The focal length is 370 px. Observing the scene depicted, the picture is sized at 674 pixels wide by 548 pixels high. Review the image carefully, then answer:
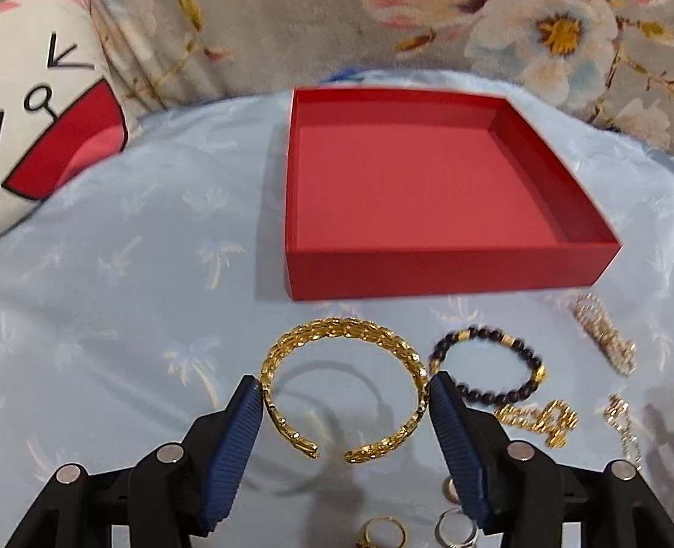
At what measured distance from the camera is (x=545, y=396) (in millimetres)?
185

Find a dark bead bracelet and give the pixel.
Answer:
(486, 369)

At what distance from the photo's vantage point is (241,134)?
0.39m

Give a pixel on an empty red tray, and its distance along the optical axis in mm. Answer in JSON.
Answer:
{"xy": [439, 265], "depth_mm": 217}

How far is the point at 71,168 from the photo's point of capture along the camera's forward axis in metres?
0.34

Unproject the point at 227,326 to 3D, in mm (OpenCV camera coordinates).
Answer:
(-68, 32, 220)

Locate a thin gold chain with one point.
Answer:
(622, 423)

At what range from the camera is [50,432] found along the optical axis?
0.15 metres

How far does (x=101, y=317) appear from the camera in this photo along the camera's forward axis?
0.22m

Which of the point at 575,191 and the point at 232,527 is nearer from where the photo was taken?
the point at 232,527

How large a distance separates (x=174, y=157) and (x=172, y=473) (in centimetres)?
35.6

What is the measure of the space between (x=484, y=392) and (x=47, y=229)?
0.42 metres

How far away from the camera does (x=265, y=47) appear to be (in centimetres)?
41.3

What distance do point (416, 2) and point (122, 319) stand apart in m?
0.45

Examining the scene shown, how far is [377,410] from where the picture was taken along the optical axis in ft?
0.60

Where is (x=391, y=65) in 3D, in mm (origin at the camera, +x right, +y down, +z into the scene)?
(71, -277, 431)

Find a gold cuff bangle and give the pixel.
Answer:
(342, 330)

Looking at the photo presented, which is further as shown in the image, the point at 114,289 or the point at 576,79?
the point at 576,79

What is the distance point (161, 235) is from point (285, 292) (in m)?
0.13

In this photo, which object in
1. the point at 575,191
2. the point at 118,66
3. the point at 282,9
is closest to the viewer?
the point at 575,191

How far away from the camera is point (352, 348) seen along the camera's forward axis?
8.34 inches
